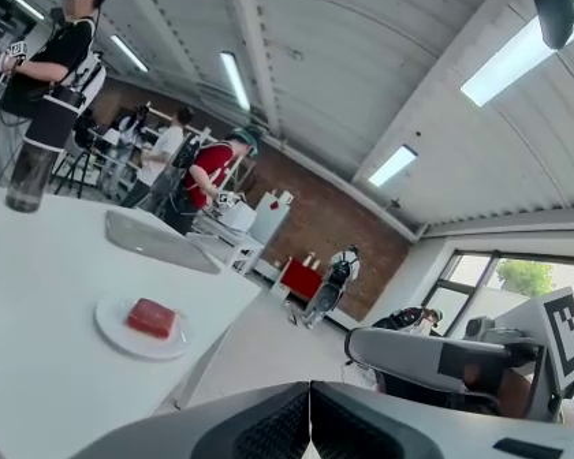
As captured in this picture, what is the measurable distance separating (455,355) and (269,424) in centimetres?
11.1

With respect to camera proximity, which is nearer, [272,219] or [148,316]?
[148,316]

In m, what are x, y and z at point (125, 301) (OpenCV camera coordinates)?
(-0.261, 0.100, 0.276)

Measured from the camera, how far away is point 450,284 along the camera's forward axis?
2579 millimetres

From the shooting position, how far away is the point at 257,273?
4180mm

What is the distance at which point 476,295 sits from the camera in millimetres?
1991

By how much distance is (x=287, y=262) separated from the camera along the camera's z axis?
3.805 m

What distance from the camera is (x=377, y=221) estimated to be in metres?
4.155

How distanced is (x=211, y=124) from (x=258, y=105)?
1357 mm

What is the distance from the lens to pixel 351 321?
383.8 cm

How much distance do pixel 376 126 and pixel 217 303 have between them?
115.77 inches

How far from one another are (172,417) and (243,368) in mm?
1603

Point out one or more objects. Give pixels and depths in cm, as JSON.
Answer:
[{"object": "meat", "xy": [149, 317], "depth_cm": 24.9}]

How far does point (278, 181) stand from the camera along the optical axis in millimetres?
4319

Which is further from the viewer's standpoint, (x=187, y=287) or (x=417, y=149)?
(x=417, y=149)

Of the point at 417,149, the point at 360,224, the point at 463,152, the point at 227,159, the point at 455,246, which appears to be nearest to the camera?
the point at 227,159

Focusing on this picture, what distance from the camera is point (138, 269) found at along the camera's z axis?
1.296 feet

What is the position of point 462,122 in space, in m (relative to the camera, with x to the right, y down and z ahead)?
(1.640, -1.152, 1.582)
